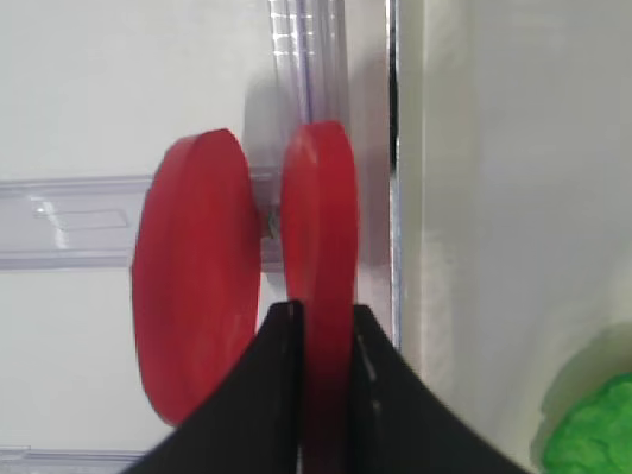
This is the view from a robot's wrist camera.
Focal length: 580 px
Identify the one closer to the camera: the spot at <48, 223> or the spot at <605, 82>.
[A] the spot at <605, 82> [B] the spot at <48, 223>
A
Identify the one closer to the camera: the spot at <33, 147> or the spot at <215, 459>.
[A] the spot at <33, 147> [B] the spot at <215, 459>
B
Identify the one closer to the camera: the spot at <96, 80> or the spot at <124, 377>.
[A] the spot at <124, 377> [B] the spot at <96, 80>
B
Find out if the spot at <247, 315> is farther than 11 centimetres from the camera
[A] Yes [B] No
A
Between the spot at <33, 147> and the spot at <215, 459>, how far is it?
[A] 17 centimetres [B] 8 centimetres [C] 4 centimetres
A
